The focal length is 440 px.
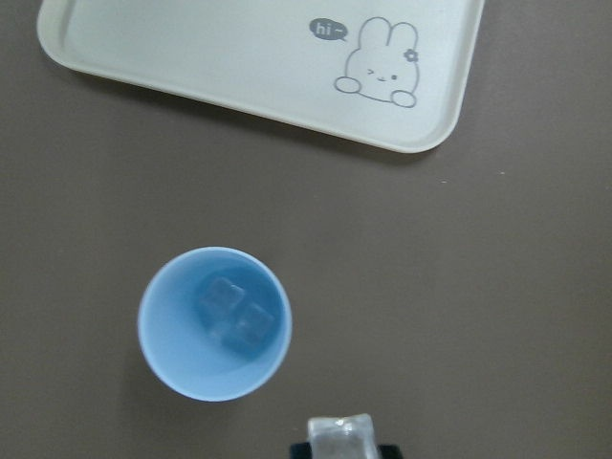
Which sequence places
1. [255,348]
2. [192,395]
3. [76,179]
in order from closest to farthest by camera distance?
[192,395] → [255,348] → [76,179]

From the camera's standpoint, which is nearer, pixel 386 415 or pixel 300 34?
pixel 386 415

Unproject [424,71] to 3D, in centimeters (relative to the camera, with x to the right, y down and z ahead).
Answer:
(8.5, -11.4, 32.1)

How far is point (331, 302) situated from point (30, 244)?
0.709ft

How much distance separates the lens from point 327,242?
1.017ft

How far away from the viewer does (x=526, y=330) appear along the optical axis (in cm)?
30.2

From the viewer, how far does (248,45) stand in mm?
325

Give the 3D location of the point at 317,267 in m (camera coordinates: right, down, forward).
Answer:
(0.007, 0.027, 0.308)

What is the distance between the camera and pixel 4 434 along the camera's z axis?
0.976 feet

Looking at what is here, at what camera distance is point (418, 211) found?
312 millimetres

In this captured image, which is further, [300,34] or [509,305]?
[300,34]

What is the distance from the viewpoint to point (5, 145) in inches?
12.60

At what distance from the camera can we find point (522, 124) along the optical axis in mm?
318

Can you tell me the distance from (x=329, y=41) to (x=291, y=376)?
240 millimetres

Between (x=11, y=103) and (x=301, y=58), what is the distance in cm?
21.5

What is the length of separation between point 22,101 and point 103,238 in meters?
0.120

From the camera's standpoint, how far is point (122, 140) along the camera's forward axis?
1.048 feet

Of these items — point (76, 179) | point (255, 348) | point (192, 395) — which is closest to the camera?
point (192, 395)

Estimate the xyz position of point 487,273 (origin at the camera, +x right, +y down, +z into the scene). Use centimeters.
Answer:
(12.5, 3.2, 30.7)

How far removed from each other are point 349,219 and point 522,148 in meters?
0.134

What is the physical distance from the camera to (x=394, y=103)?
0.319m

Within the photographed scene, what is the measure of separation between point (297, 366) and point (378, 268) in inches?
3.42

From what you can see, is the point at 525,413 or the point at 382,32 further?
the point at 382,32
